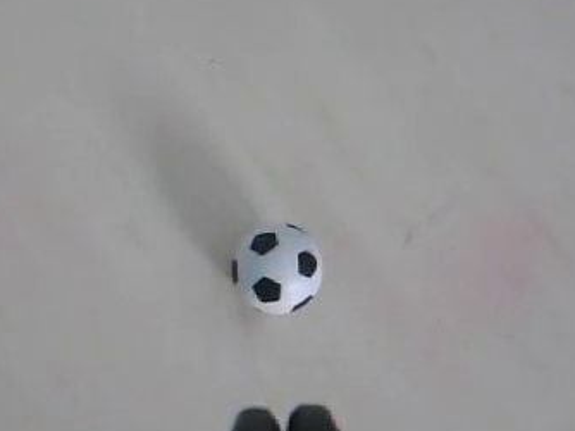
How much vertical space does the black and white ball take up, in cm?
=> The black and white ball rises 3.4 cm from the floor.
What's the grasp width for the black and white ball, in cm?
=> A gripper closing on the black and white ball needs an opening of about 3.3 cm.
